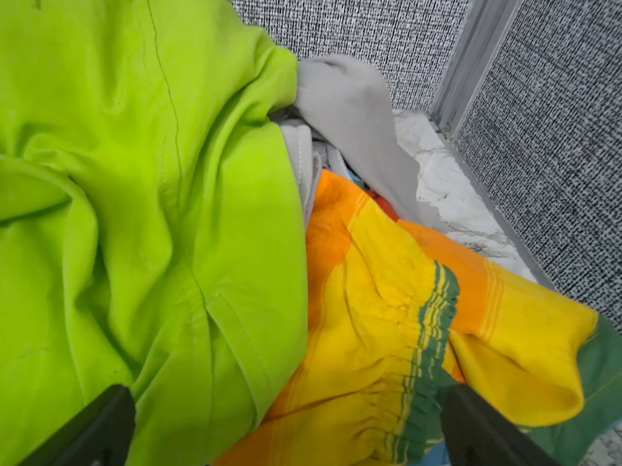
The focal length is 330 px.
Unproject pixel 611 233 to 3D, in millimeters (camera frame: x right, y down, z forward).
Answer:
(254, 0, 297)

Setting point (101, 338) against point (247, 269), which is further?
point (247, 269)

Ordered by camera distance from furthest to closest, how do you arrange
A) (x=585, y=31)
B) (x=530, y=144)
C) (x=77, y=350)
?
(x=530, y=144) > (x=585, y=31) > (x=77, y=350)

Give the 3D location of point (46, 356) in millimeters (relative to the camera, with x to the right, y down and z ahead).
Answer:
(-94, 41, 111)

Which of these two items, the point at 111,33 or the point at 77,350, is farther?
the point at 111,33

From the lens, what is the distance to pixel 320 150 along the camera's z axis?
8.61 inches

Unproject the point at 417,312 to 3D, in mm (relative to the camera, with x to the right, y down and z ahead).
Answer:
(49, 34, 159)

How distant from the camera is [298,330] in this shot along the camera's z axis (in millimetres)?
130

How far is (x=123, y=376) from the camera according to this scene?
11.6 centimetres

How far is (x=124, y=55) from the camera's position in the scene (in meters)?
0.16

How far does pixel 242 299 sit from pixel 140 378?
45 mm

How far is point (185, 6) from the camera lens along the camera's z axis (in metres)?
0.16

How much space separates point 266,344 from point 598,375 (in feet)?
0.62

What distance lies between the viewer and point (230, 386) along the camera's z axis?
4.68 inches

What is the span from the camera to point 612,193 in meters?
0.29

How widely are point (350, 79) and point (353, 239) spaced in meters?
0.11

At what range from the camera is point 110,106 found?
15.3 cm

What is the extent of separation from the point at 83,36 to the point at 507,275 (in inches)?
9.91

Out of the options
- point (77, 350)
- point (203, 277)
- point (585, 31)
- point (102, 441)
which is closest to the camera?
point (102, 441)

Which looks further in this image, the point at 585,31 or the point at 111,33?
the point at 585,31

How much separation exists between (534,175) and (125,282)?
0.40 m

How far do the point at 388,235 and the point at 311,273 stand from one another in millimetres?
44

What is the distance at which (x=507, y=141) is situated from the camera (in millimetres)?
405
